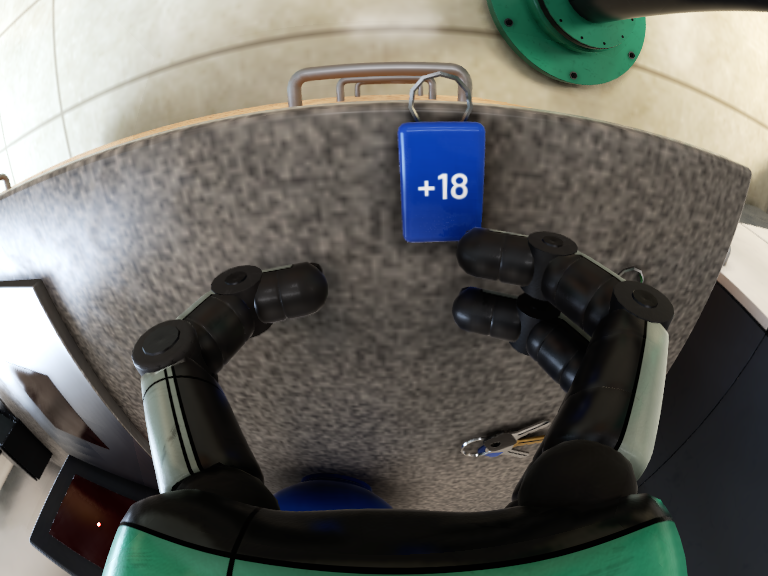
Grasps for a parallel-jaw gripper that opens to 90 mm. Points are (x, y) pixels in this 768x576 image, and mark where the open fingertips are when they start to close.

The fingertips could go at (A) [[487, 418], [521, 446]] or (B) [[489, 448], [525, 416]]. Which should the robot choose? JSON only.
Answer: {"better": "A", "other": "slips"}

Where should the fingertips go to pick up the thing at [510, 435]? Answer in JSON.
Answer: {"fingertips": [[492, 422], [519, 442]]}

